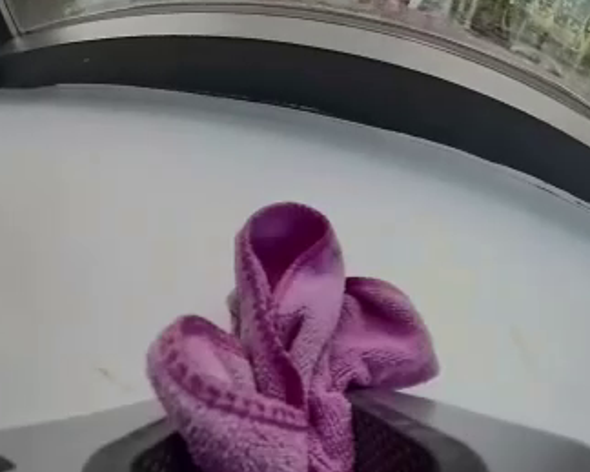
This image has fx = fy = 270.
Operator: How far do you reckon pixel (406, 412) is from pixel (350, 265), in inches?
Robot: 3.2
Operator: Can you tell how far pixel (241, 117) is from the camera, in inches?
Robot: 7.9
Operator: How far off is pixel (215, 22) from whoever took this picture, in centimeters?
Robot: 18.7
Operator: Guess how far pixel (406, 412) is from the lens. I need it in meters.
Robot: 0.068
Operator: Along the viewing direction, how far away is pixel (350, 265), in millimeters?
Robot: 140
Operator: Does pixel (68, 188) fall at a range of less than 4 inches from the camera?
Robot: No.
